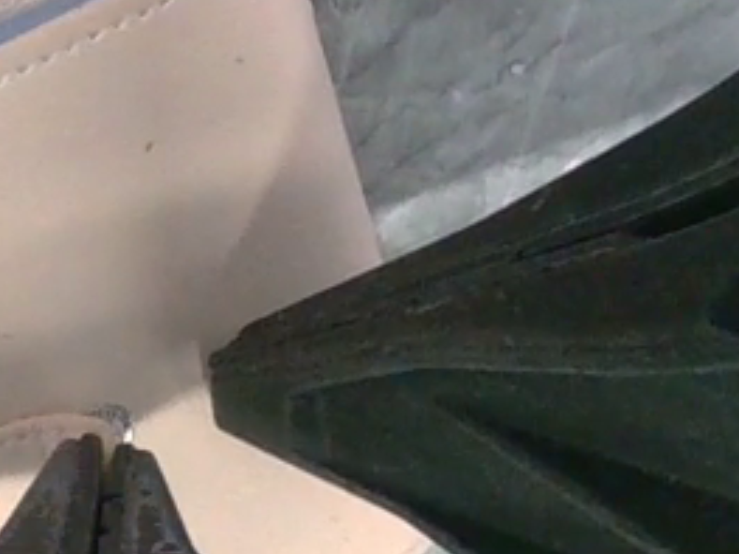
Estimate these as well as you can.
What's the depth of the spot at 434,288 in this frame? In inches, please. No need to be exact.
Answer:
It's 5 inches away.
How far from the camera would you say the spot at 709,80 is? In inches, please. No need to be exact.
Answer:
Its depth is about 8 inches.
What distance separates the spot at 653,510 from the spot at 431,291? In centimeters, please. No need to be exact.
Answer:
Just about 3 centimeters.
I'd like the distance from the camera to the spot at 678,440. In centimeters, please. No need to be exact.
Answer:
It's about 13 centimeters away.
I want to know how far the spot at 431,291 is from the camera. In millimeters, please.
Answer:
The camera is 133 millimeters from the spot at 431,291.
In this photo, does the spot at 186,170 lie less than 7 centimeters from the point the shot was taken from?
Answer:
no
